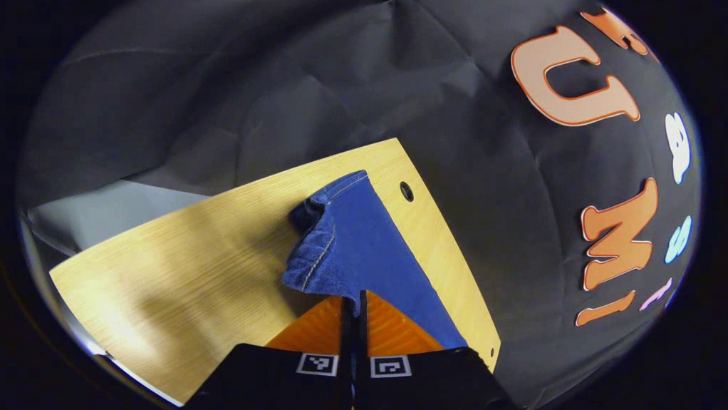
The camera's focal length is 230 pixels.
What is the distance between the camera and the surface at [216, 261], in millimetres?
187 millimetres
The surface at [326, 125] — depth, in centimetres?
66.6 centimetres
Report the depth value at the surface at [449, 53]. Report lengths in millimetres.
439 millimetres
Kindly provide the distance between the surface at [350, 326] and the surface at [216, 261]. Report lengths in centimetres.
16.8 centimetres
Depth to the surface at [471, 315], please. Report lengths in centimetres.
59.3 centimetres
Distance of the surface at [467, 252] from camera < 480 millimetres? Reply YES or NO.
NO
